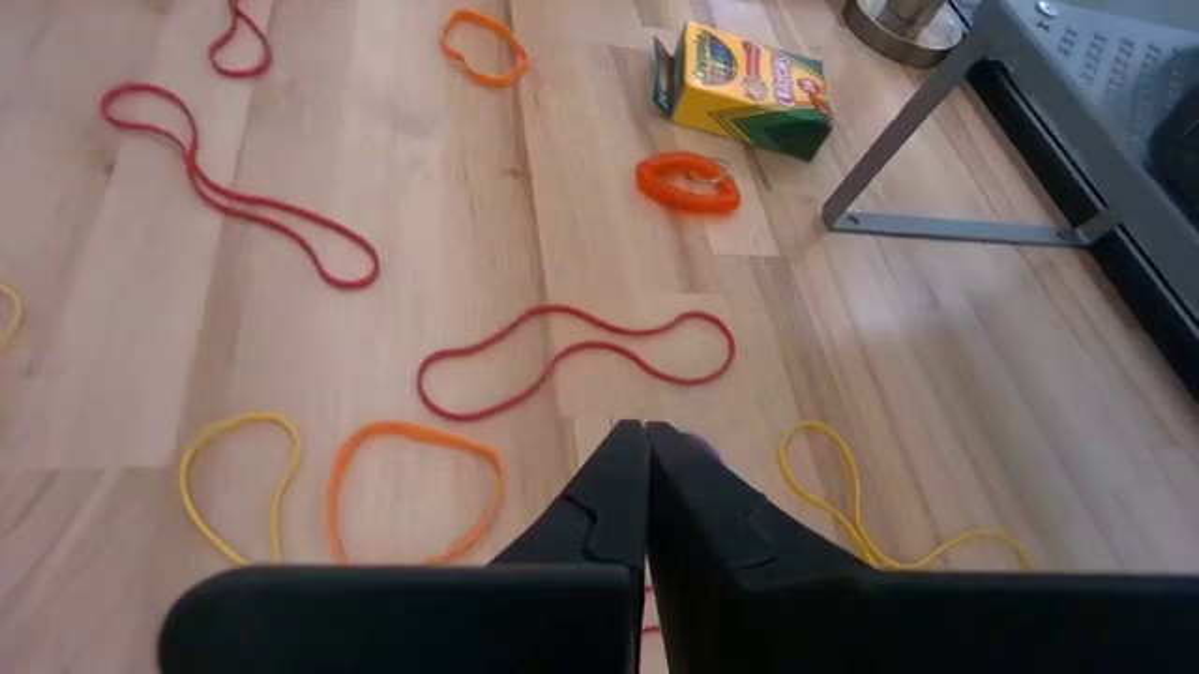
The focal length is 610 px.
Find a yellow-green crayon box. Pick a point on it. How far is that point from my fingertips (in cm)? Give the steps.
Where the fingertips would meet: at (653, 443), depth ≈ 10.9 cm
Yellow-green crayon box: at (739, 90), depth ≈ 36.3 cm
Ahead = object depth - fingertip depth = 36.3 - 10.9 = 25.4 cm
Right of the fingertips ≈ 7.7 cm
Down from the fingertips ≈ -16.9 cm
Distance = sqrt(ahead^2 + right^2 + down^2) = sqrt(25.4^2 + 7.7^2 + (-16.9)^2) = 31.5 cm
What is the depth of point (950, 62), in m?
0.27
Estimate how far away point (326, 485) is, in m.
0.21
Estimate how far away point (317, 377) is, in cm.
23.4
